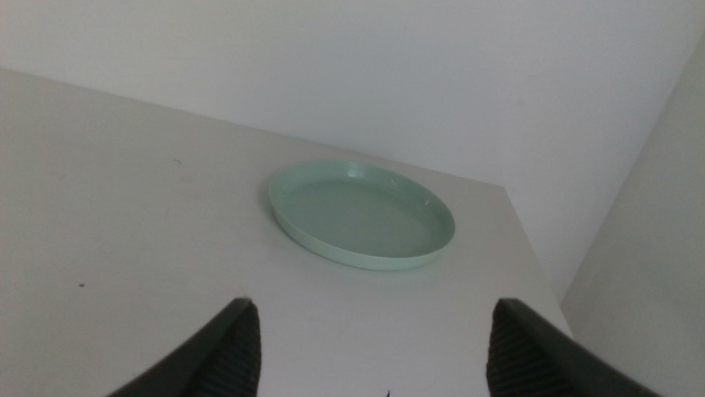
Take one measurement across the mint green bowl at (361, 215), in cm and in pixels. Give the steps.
Physical span ≈ 18.2 cm
Edges: (269, 189), (450, 240)
Apparent span = √((450 − 269)² + (240 − 189)²) = 188 px
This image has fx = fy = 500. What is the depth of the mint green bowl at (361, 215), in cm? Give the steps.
Distance = focal length × physical span ÷ apparent span = 500 × 18.2 ÷ 188 = 48.4 cm
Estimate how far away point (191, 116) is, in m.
0.645
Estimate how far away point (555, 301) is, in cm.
44.2
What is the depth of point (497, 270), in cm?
47.0
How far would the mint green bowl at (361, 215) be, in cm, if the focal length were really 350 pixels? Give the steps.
Distance = focal length × physical span ÷ apparent span = 350 × 18.2 ÷ 188 = 33.9 cm
